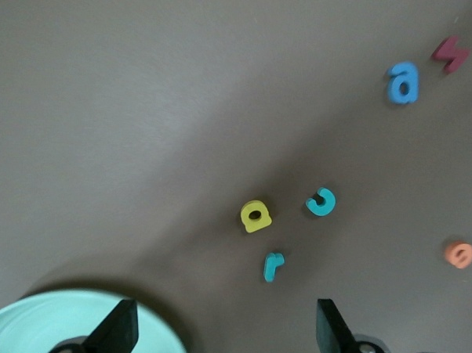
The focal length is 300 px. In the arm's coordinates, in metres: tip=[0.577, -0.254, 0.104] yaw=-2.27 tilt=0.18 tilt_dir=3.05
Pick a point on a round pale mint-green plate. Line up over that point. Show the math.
Round pale mint-green plate: pixel (39, 321)
Where the gripper would land: (222, 231)
Gap right in the image ≈ -0.162 m
Gap up in the image ≈ -0.070 m
Image right, in the arm's axes = (cos(yaw), sin(yaw)) = (cos(-2.27), sin(-2.27)) = (-0.644, -0.765)
Image up, in the arm's axes = (-sin(yaw), cos(yaw)) = (0.765, -0.644)
Move = gap right × image right + gap up × image up = -0.162 × (-0.644, -0.765) + (-0.070) × (0.765, -0.644) = (0.051, 0.169) m
Goal = tip + move = (0.577, -0.254) + (0.051, 0.169) = (0.628, -0.085) m
Distance to move = √(0.051² + 0.169²) = 0.177 m
Lined up already (within 0.02 m)? 0.177 ≥ 0.02, so no
